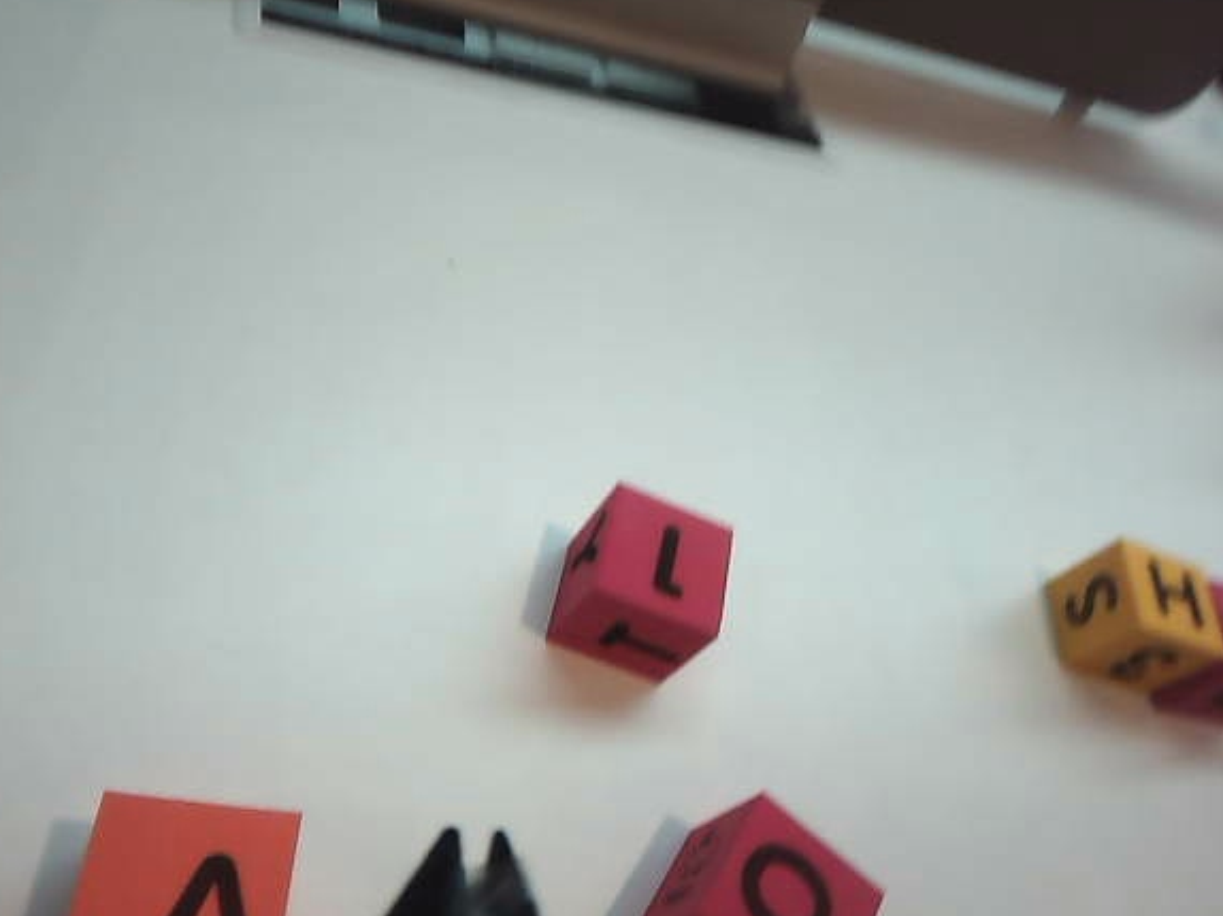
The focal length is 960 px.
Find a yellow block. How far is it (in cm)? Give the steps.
Position in the image: (1132, 612)
Edge pixels: (1105, 551), (1161, 684)
Span in pixels = √((1161 − 1105)² + (684 − 551)²) = 144 px
True span ≈ 6.9 cm
Depth = focal length × true span / span in pixels = 960 × 6.9 / 144 = 46.0 cm
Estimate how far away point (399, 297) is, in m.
0.452
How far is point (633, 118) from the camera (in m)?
0.610
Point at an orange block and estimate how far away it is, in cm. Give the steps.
Position in the image: (180, 900)
Edge pixels: (77, 890), (285, 913)
Span in pixels = √((285 − 77)² + (913 − 890)²) = 209 px
True span ≈ 5.0 cm
Depth = focal length × true span / span in pixels = 960 × 5.0 / 209 = 23.0 cm
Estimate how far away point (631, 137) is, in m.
0.598
